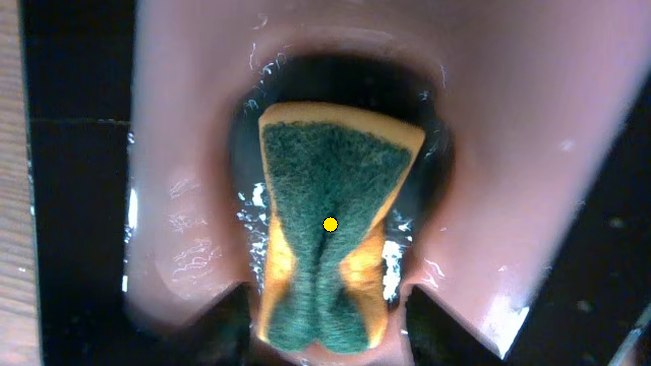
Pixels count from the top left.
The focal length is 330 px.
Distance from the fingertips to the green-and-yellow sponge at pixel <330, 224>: 2 cm.
